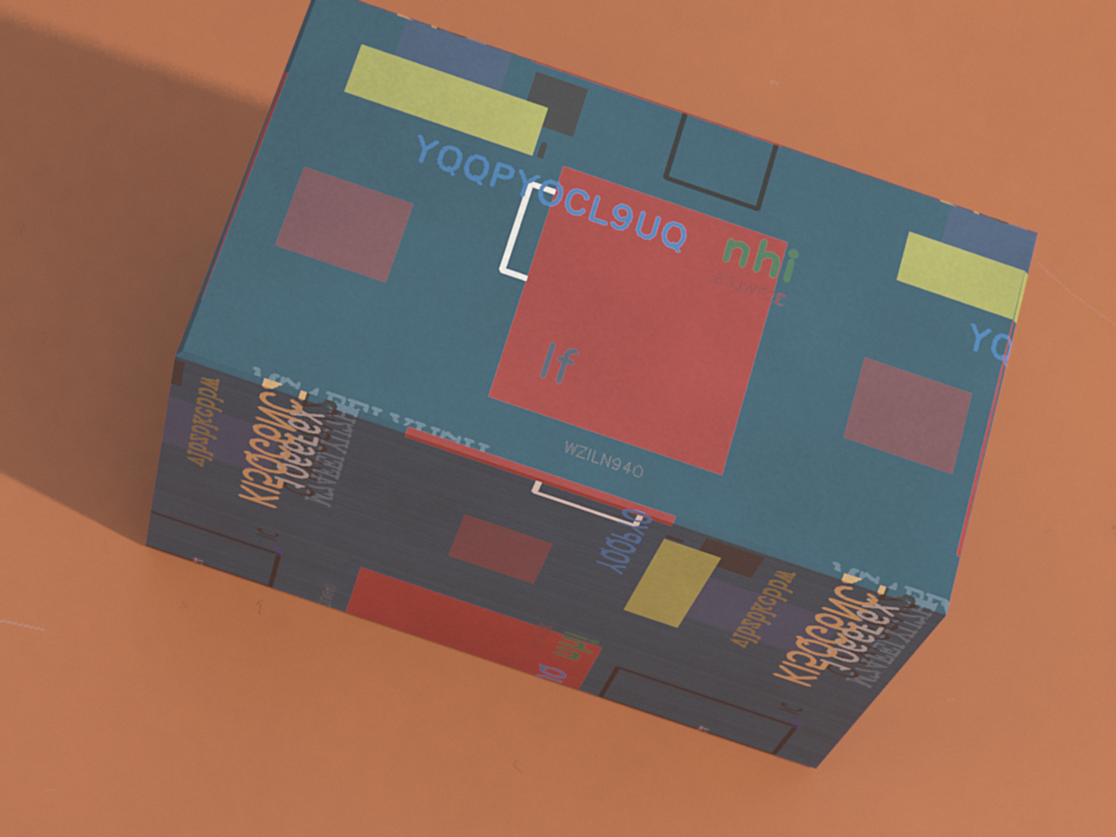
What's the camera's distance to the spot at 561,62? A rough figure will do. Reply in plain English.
The camera sees the spot at 561,62 at a depth of 560 millimetres.
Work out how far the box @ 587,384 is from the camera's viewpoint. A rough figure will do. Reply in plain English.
Relative to the camera, the box @ 587,384 sits at a depth of 448 millimetres.
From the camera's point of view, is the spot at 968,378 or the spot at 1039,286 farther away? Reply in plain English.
Of the spot at 1039,286 and the spot at 968,378, the more remote from the camera is the spot at 1039,286.
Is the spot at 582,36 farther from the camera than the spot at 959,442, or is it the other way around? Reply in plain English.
Out of the spot at 582,36 and the spot at 959,442, the one further from the camera is the spot at 582,36.
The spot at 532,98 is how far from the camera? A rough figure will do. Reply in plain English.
Seen from the camera, the spot at 532,98 lies at a depth of 467 millimetres.
